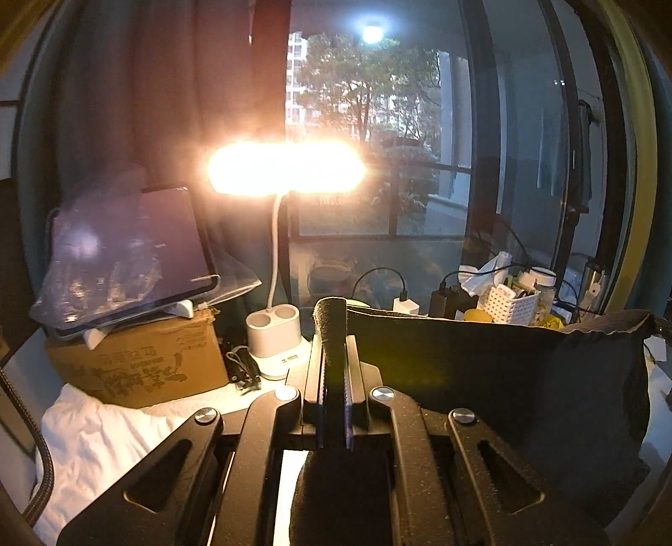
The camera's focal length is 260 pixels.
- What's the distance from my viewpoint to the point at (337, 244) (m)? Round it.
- I'd say 0.47 metres.
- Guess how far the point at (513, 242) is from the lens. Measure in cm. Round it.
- I'd estimate 54 centimetres.
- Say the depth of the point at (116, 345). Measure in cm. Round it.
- 22 centimetres or so.
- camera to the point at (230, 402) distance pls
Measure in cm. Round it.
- Looks like 31 centimetres.
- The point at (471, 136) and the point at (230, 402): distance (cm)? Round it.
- I'd say 66 centimetres.
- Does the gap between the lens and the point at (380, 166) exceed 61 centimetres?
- no
